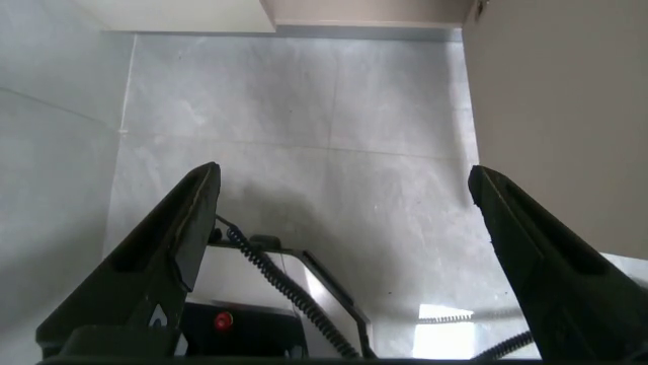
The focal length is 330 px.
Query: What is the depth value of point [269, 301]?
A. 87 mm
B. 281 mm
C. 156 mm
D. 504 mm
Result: D
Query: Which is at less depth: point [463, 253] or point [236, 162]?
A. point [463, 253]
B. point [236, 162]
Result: A
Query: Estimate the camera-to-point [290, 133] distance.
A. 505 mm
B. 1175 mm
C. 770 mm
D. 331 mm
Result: C
